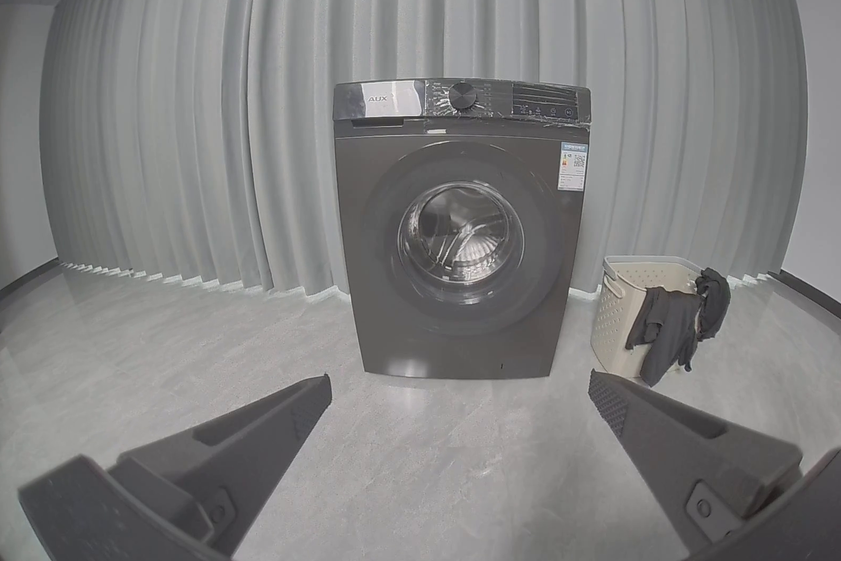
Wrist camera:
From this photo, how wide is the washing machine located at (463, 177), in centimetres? I'd say 57.7 cm.
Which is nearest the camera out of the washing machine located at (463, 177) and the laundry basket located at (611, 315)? The washing machine is closer.
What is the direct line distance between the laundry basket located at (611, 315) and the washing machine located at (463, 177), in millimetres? I get 644 mm.
